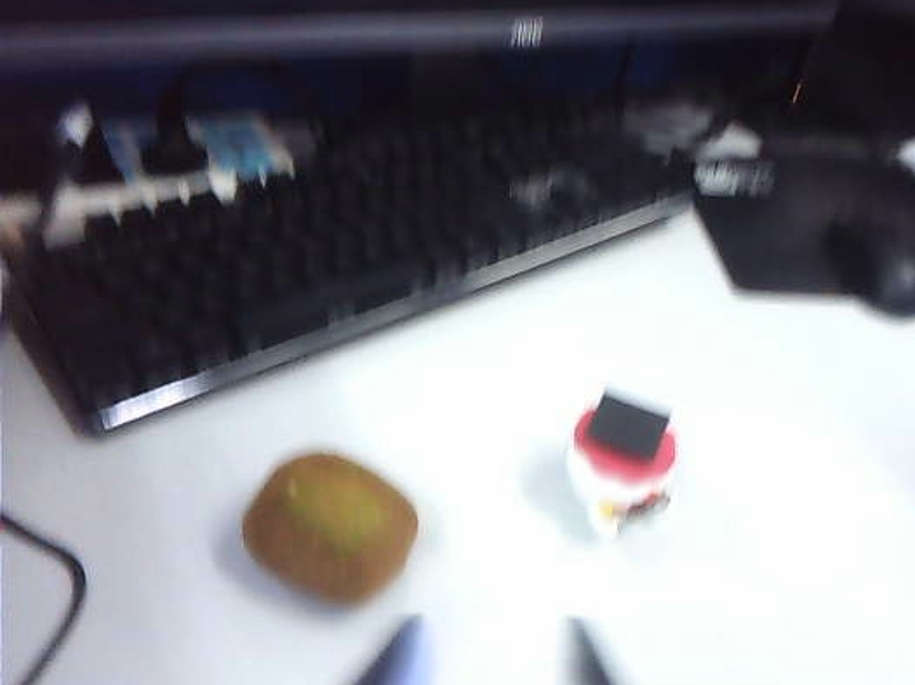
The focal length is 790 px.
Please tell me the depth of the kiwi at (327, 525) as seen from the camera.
About 31.8 cm.
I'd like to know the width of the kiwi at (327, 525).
I'd say 6.7 cm.
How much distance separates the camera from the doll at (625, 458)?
That's 36.8 cm.
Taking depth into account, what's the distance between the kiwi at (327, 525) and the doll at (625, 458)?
13.4 cm
